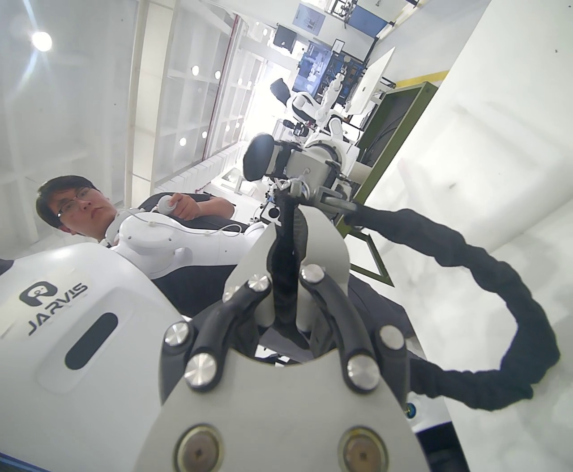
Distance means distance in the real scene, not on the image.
I'd like to know the distance between the spot at pixel (437, 55) and the spot at pixel (281, 268).
Answer:
~10.7 feet
Depth of the spot at pixel (440, 328) from the viewer?
Answer:
~0.9 feet
Can you measure the spot at pixel (511, 150) to the spot at pixel (121, 137)?
Answer:
~17.3 feet
Can you tell how far the spot at pixel (70, 156) is from the camera?
Answer:
~10.6 feet
Give the depth of the spot at pixel (121, 137) relative to the camera.
Answer:
~12.9 feet
Estimate depth: the spot at pixel (511, 150).
Answer:
~0.8 feet
Is the spot at pixel (257, 56) or the spot at pixel (437, 55) the nearer one?
Answer:
the spot at pixel (437, 55)
In this image, is the spot at pixel (281, 268) over 0.33 feet away from the camera? Write 1 for yes and 0 for no.
Answer:
1
